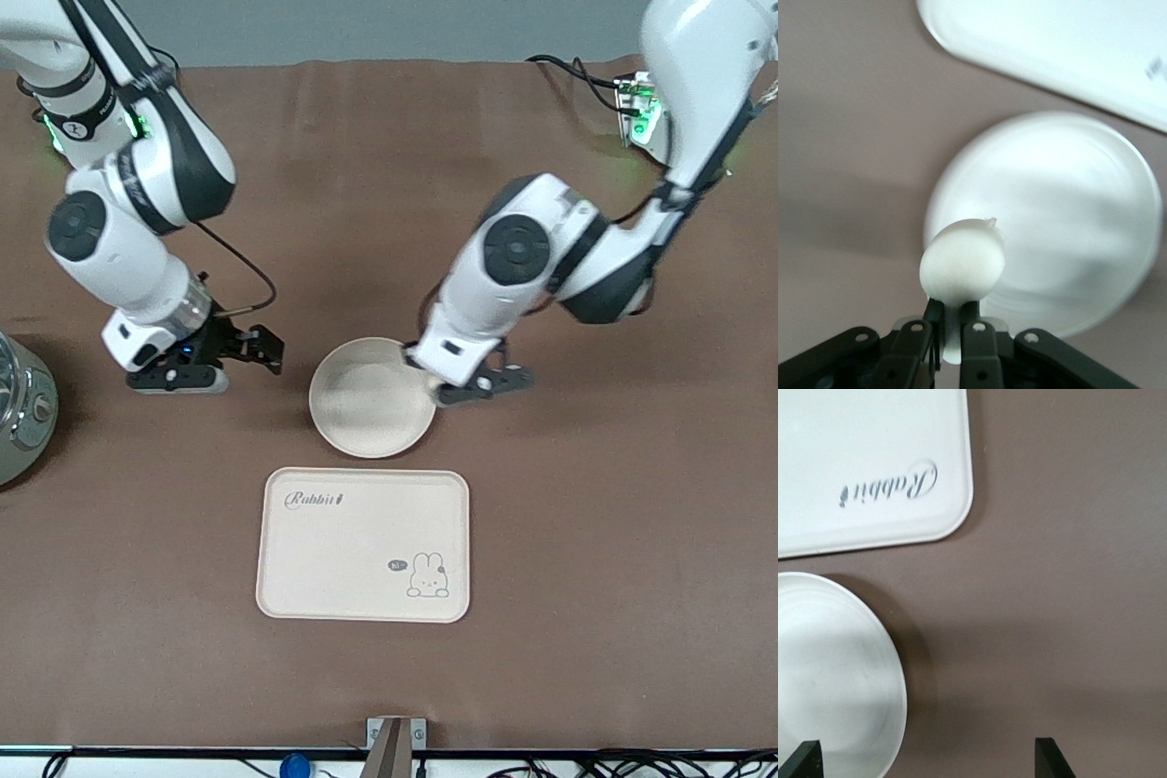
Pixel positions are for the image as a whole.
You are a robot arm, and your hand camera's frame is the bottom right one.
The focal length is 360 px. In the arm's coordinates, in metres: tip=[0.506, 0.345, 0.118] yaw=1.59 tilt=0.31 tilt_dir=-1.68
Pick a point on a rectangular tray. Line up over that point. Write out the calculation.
Rectangular tray: pixel (812, 473)
Going straight down, the gripper lands at: (985, 679)
Error right in the picture: about -0.146 m
Error up in the picture: about 0.170 m
Picture right, in the arm's axes = (cos(yaw), sin(yaw)) = (cos(1.59), sin(1.59)) = (-0.019, 1.000)
Picture up, in the arm's axes = (-sin(yaw), cos(yaw)) = (-1.000, -0.019)
Move = error right * picture right + error up * picture up = -0.146 * (-0.019, 1.000) + 0.170 * (-1.000, -0.019) = (-0.167, -0.149) m
New position = tip + move = (0.506, 0.345) + (-0.167, -0.149) = (0.339, 0.196) m
Distance to move = sqrt((-0.167)^2 + (-0.149)^2) = 0.224 m
Lined up to begin with (within 0.02 m)? 0.224 >= 0.02, so no
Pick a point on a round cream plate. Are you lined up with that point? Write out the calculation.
Round cream plate: pixel (806, 683)
Going straight down, the gripper lands at: (985, 679)
Error right in the picture: about -0.164 m
Error up in the picture: about -0.013 m
Picture right, in the arm's axes = (cos(yaw), sin(yaw)) = (cos(1.59), sin(1.59)) = (-0.019, 1.000)
Picture up, in the arm's axes = (-sin(yaw), cos(yaw)) = (-1.000, -0.019)
Move = error right * picture right + error up * picture up = -0.164 * (-0.019, 1.000) + (-0.013) * (-1.000, -0.019) = (0.016, -0.164) m
New position = tip + move = (0.506, 0.345) + (0.016, -0.164) = (0.522, 0.181) m
Distance to move = sqrt(0.016^2 + (-0.164)^2) = 0.165 m
Lined up (within 0.02 m)? 0.165 >= 0.02, so no
